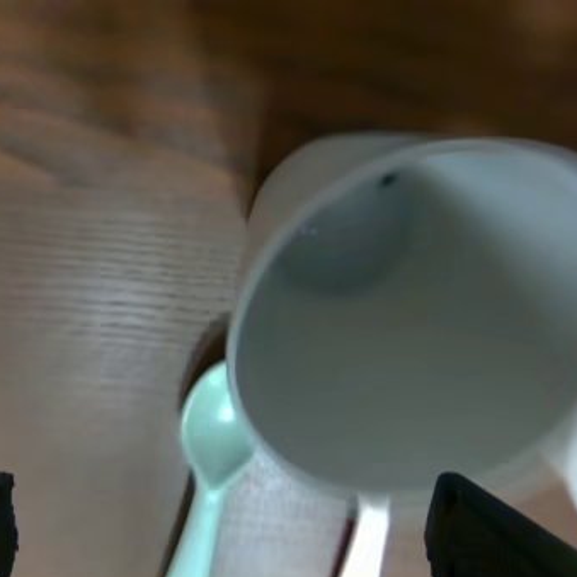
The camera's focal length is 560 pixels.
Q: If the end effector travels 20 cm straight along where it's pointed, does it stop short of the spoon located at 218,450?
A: nope
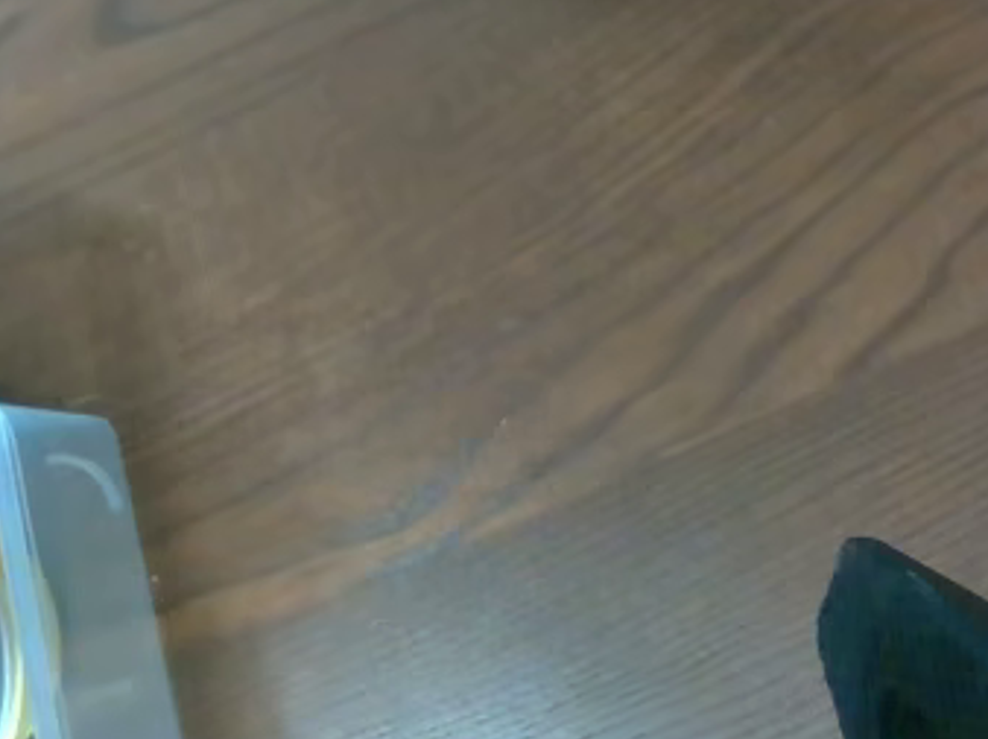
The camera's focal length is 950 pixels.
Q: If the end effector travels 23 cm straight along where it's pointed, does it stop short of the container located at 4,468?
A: nope
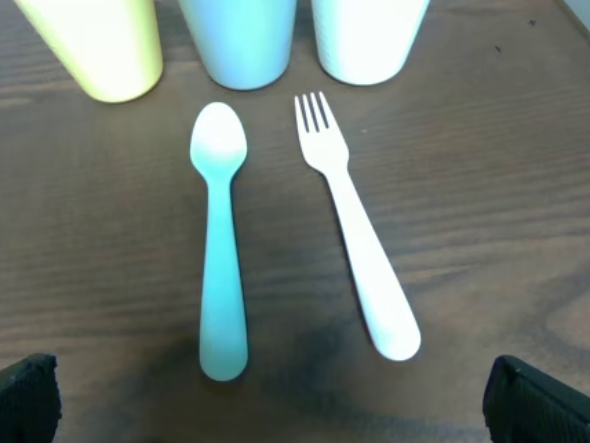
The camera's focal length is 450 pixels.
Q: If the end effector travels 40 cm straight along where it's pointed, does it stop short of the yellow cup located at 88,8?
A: nope
